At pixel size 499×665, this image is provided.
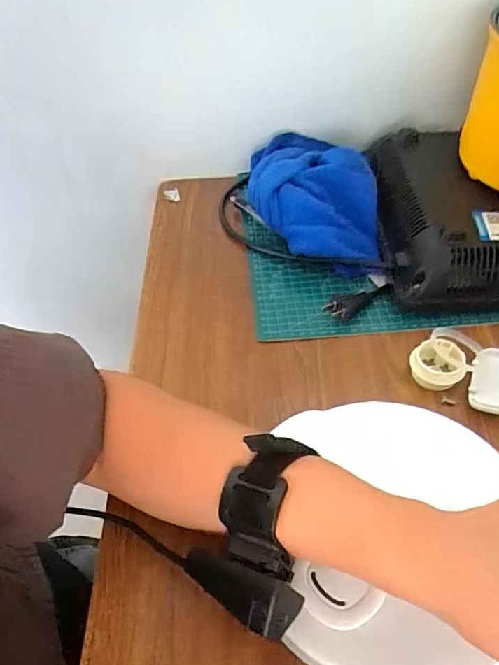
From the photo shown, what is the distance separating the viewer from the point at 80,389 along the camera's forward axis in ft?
0.943

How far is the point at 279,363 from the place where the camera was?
44.5 centimetres

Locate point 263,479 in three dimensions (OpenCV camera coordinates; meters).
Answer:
(0.008, 0.080, 0.257)

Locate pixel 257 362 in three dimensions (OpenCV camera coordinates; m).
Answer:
(0.008, 0.030, 0.449)

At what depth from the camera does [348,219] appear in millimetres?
524

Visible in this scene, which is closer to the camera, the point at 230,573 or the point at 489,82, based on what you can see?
the point at 230,573

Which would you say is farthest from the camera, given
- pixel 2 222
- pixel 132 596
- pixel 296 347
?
pixel 2 222

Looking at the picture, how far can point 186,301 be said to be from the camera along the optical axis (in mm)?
505

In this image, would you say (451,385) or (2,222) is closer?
(451,385)

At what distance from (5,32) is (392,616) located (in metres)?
0.495

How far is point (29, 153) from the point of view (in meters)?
0.581

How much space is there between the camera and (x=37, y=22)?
383 mm

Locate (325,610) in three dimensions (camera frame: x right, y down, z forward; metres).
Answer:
(0.046, 0.169, 0.274)

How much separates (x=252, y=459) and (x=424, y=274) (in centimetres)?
28.7

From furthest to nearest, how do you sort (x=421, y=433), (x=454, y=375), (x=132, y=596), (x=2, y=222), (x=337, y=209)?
1. (x=2, y=222)
2. (x=337, y=209)
3. (x=454, y=375)
4. (x=421, y=433)
5. (x=132, y=596)

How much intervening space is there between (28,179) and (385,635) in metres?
0.605

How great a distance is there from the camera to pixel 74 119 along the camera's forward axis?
51.1 centimetres

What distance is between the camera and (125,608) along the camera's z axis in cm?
30.5

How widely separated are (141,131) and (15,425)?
385mm

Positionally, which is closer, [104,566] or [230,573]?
[230,573]

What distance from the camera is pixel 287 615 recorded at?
24.5 cm

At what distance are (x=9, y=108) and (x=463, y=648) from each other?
1.931ft

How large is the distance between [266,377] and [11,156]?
392 mm
